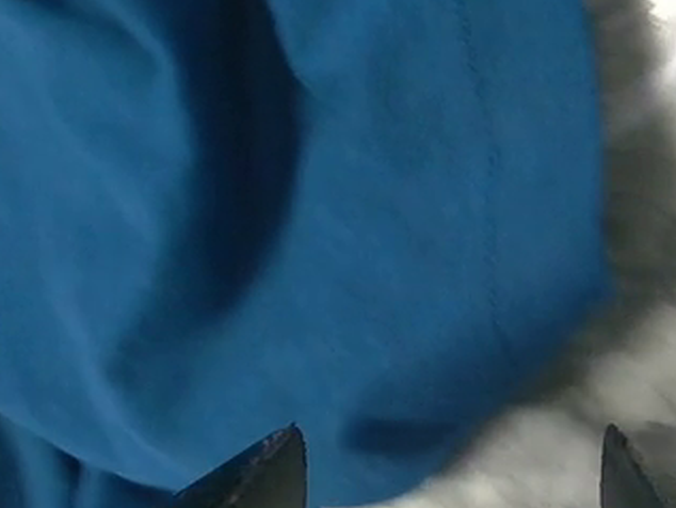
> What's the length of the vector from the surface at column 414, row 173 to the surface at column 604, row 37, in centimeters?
3.9 centimeters
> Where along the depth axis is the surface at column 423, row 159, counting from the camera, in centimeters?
14.7 centimeters
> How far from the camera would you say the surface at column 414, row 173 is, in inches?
5.9 inches
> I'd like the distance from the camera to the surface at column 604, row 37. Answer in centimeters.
13.2 centimeters
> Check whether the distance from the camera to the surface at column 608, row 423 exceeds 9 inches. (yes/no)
No
